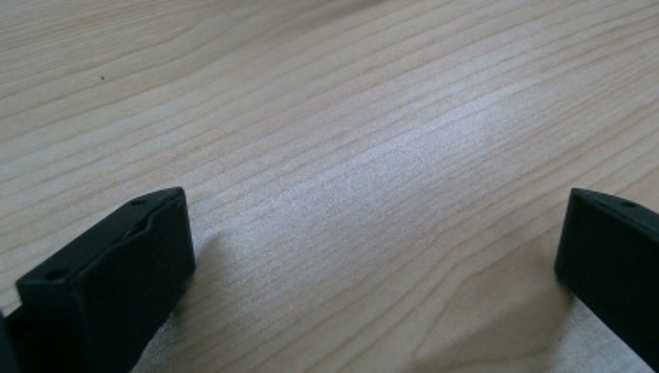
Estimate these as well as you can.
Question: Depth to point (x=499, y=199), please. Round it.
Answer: 10 centimetres.

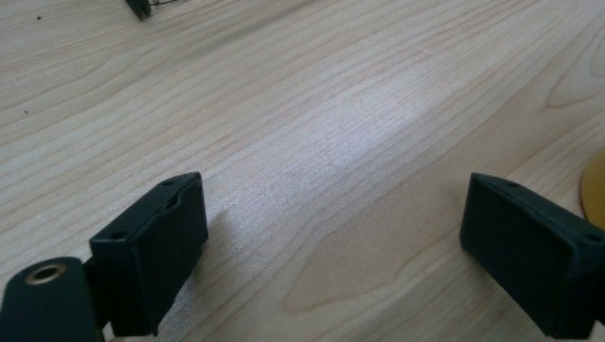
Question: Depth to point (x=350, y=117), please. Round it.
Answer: 12 centimetres.

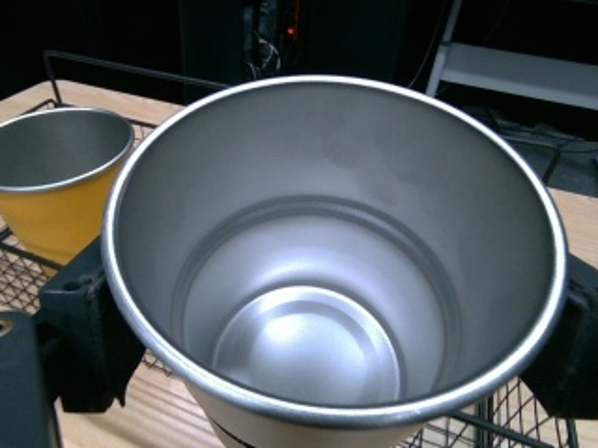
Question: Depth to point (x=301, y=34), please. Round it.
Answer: 179 centimetres.

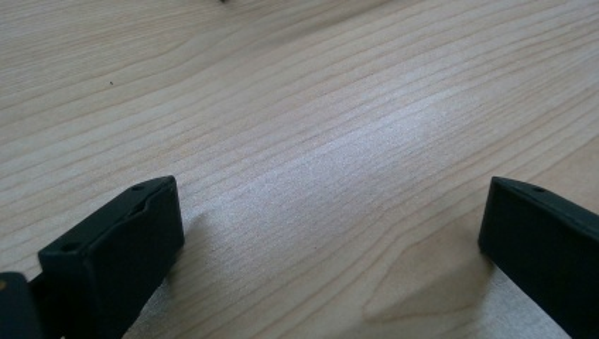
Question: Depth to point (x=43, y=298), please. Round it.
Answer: 5 centimetres.

